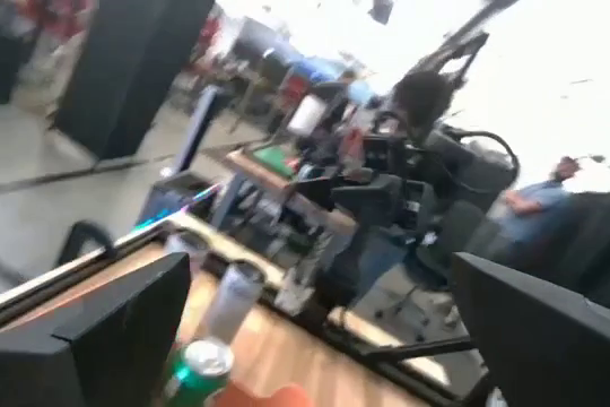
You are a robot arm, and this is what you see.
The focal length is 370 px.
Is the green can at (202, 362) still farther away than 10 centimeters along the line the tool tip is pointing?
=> Yes
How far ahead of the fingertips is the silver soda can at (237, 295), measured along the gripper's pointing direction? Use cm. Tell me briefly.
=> Around 33.6 centimeters forward.
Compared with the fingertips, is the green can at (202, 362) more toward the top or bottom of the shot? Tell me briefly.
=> The green can at (202, 362) is nearer the bottom of the shot than the fingertips.
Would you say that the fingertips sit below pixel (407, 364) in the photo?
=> No.
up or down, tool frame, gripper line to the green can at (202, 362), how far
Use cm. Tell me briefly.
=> Should be 22.1 centimeters down.
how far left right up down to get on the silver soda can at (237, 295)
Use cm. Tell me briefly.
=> 8.5 centimeters left and 23.2 centimeters down, then it's aligned.
